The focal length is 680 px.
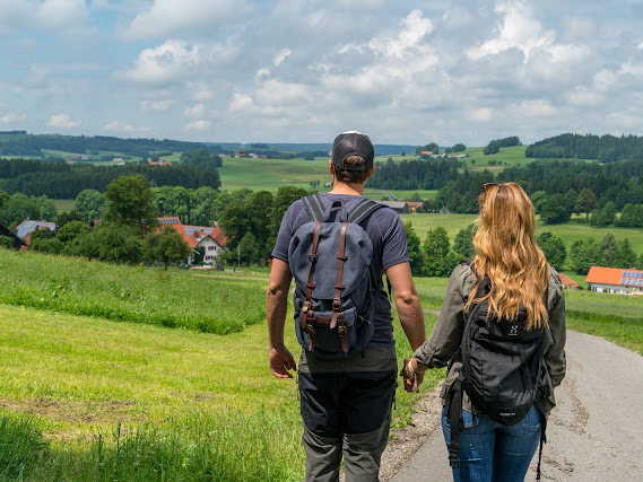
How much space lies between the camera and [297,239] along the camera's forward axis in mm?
3650

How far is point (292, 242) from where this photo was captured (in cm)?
368

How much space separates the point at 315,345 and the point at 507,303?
3.36 feet

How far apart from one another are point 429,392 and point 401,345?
4696mm

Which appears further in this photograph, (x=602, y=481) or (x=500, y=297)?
(x=602, y=481)

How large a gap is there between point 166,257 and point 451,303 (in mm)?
69697

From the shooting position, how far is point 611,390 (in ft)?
35.0

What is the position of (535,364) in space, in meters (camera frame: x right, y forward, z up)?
(1.11, 3.51, -0.64)

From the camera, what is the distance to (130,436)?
17.2 ft

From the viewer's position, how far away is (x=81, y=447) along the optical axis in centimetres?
541

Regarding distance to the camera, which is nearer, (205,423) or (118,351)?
(205,423)

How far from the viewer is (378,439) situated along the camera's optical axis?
3.78 meters

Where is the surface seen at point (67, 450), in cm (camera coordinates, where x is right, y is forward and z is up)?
(-191, 514, -158)

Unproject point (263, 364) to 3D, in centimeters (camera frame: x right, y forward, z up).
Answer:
(-106, 1253, -227)

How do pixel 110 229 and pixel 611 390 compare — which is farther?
pixel 110 229

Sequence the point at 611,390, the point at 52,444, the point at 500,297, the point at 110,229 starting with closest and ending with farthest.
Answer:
1. the point at 500,297
2. the point at 52,444
3. the point at 611,390
4. the point at 110,229

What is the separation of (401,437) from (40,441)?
11.3 ft

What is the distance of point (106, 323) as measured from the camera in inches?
606

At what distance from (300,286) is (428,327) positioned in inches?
668

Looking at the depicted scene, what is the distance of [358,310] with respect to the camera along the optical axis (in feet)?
11.8

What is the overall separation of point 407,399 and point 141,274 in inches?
659

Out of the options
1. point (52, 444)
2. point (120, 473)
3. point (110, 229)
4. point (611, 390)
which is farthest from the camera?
point (110, 229)

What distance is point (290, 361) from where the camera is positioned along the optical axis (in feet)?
14.3
